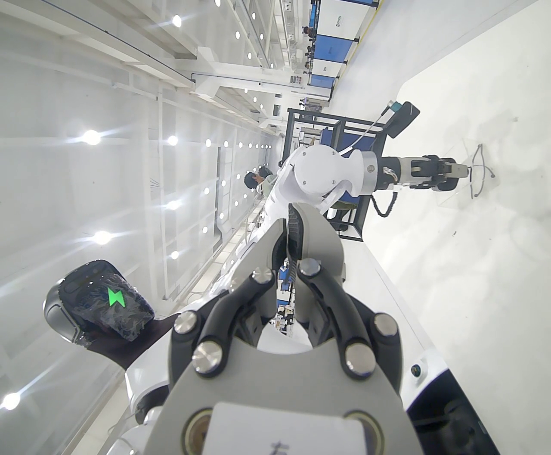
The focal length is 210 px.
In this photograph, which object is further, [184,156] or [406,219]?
[184,156]

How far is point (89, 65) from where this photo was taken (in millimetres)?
2599

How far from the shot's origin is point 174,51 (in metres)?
3.85

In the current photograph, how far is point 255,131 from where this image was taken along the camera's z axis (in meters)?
6.50

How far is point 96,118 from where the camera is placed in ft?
9.28

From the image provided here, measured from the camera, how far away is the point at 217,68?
433.9 centimetres

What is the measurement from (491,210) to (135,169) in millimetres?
4470

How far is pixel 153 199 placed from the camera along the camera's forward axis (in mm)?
4059

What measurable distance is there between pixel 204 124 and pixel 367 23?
4.09 m

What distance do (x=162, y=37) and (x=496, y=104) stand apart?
4910mm

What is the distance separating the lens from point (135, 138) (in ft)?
11.38

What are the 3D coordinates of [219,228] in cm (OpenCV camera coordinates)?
(-193.5, 34.0, 652.4)

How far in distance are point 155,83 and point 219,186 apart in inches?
120.14

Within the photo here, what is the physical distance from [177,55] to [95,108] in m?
2.15

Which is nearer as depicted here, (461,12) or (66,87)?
(461,12)

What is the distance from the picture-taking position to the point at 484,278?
30.6 cm

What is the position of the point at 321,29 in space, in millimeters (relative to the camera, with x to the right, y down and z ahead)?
(837, -3941, 4197)

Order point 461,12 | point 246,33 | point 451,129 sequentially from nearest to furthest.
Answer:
point 451,129 → point 461,12 → point 246,33

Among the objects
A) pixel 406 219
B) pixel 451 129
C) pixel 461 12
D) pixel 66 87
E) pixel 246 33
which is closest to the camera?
pixel 451 129

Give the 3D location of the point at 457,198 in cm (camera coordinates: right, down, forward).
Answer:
(34.0, -3.6, 39.3)

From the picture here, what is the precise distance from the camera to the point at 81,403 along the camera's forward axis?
10.004ft

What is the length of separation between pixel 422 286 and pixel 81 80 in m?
4.22

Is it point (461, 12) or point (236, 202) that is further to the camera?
point (236, 202)
